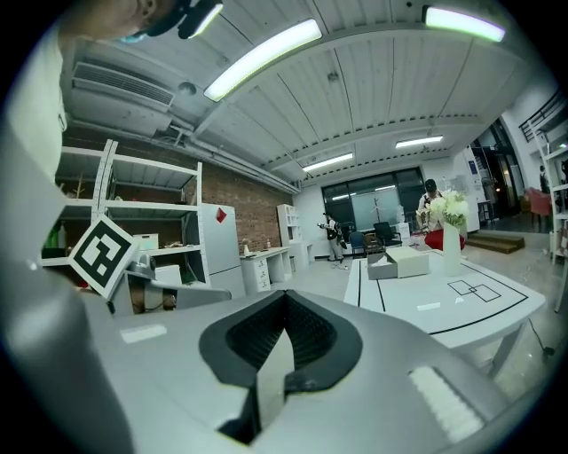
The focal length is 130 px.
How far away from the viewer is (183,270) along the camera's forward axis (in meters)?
1.389

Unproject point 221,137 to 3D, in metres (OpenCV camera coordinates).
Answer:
(-1.164, -1.558, 1.995)

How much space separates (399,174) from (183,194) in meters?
5.426

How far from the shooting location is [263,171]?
2.858 meters

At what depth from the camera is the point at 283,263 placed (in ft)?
9.522

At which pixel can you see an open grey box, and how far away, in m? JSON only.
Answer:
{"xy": [404, 262], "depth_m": 0.414}

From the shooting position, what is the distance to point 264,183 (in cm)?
356.2

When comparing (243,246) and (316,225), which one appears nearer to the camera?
(243,246)

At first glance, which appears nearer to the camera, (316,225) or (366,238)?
(366,238)

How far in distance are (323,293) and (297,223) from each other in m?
2.751

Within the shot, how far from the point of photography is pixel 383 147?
8.835 feet

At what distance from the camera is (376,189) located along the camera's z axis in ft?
12.280

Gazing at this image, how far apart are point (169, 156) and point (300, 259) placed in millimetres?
3450

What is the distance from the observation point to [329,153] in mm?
3015

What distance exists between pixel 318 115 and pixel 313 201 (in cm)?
298.2

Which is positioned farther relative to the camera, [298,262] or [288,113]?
[298,262]

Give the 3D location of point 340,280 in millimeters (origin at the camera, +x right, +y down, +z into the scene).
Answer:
(989, 1026, 2276)

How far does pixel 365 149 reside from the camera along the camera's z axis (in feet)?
9.242
